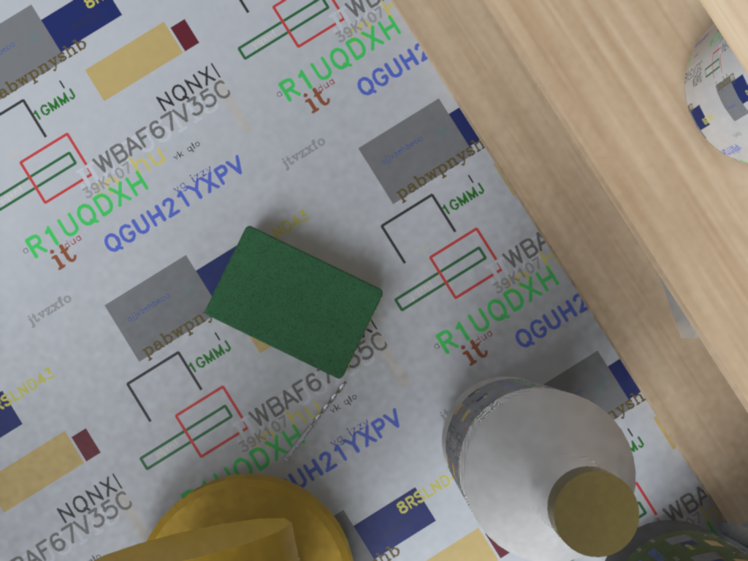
Does point (669, 321) fall at a range of less than 60in from the camera?
Options: No | Yes
Answer:
Yes
Need depth of the bottle at pixel (542, 470) from the camera.
Options: 10.7in | 19.2in
Answer:
19.2in
closer one? point (570, 460) / point (16, 336)
Options: point (570, 460) | point (16, 336)
Answer:
point (570, 460)
